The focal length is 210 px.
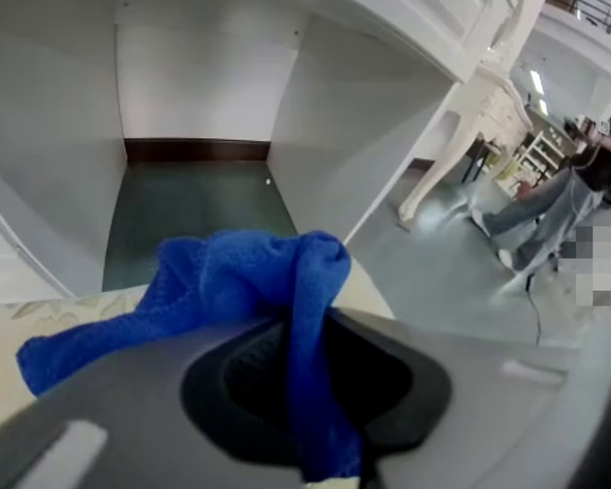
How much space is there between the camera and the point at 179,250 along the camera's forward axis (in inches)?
4.48

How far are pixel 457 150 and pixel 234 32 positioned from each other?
93.4cm

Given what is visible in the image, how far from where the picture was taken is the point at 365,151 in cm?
40.0

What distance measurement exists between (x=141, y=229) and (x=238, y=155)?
49.5cm

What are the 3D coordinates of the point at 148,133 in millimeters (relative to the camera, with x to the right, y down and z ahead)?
(-589, -386, 598)

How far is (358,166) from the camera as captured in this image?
42.8cm

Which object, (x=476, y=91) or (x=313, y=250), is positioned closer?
(x=313, y=250)

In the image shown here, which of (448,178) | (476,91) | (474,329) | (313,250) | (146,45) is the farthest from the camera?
(448,178)

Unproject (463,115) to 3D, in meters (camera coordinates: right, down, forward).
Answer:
(0.641, -0.486, 0.614)

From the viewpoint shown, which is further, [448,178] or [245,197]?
[448,178]

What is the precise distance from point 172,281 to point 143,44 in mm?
740

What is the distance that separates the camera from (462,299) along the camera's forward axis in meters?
0.826

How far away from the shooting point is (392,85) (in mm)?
300

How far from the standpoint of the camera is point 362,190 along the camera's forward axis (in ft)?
1.420

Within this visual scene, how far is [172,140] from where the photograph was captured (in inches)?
25.84

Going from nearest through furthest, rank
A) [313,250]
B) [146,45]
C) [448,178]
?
[313,250] < [146,45] < [448,178]

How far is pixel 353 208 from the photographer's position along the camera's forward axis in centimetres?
47.3

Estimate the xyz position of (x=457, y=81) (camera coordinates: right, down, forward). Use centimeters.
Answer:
(22.7, -22.6, 20.6)

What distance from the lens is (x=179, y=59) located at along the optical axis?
0.426 metres

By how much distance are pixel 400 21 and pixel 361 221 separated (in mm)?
387

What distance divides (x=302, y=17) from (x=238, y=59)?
0.253 metres

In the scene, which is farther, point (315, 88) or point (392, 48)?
point (315, 88)

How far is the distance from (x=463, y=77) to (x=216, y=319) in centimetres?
38.5
